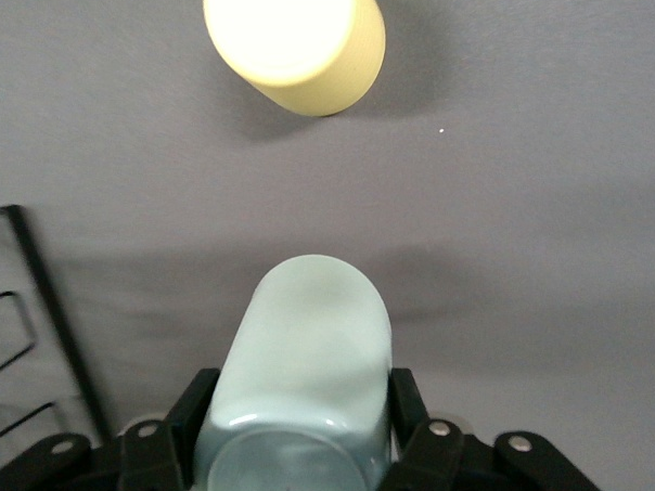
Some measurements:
Which one is closer to the lens, the spot at [450, 75] or the spot at [90, 369], in this image?
spot at [450, 75]
Q: distance between the spot at [75, 155] and the spot at [450, 75]? [m]
0.229
Find the distance between the spot at [126, 138] and the camera. [m]
0.253
What is the true 3D distance from the spot at [165, 293] to the spot at [348, 11]? [m]
0.209
